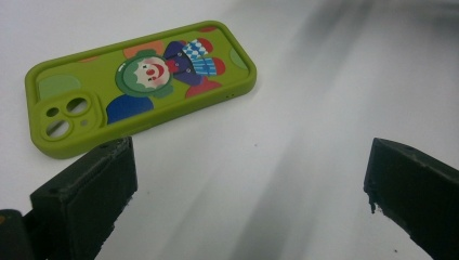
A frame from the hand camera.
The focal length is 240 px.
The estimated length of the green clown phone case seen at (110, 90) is 150 mm.
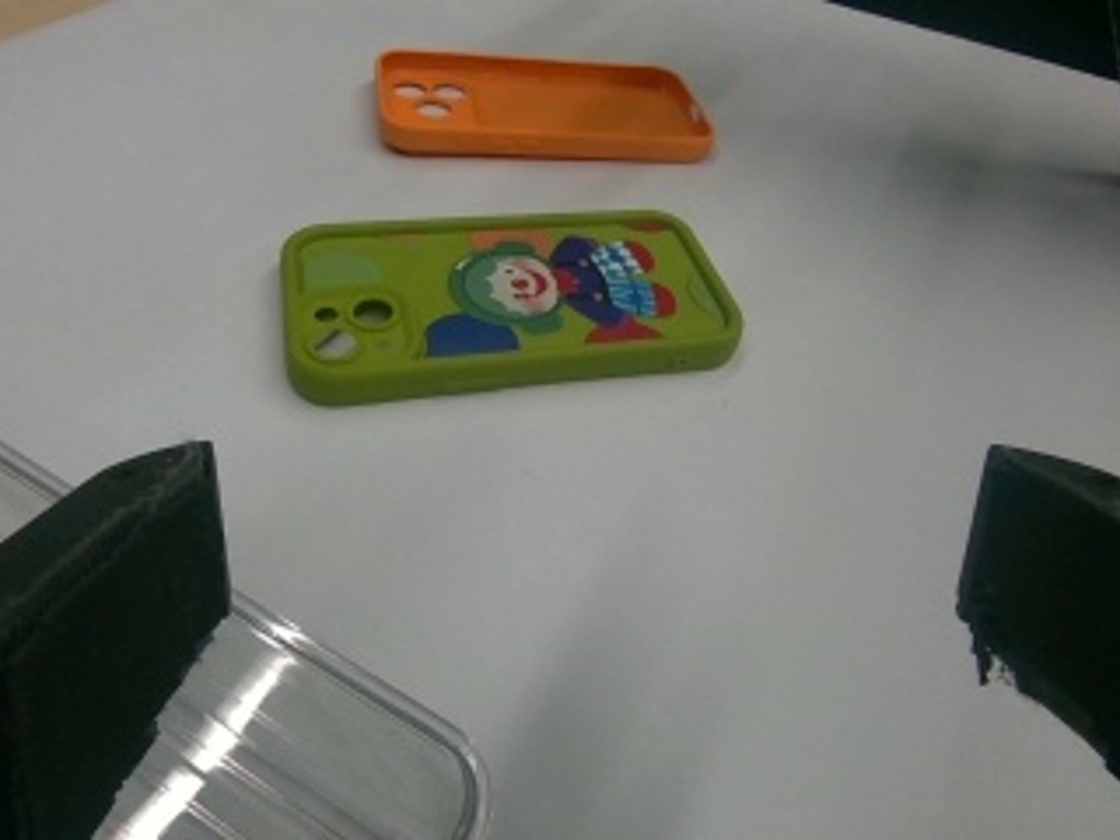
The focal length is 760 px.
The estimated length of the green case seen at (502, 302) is 149 mm.
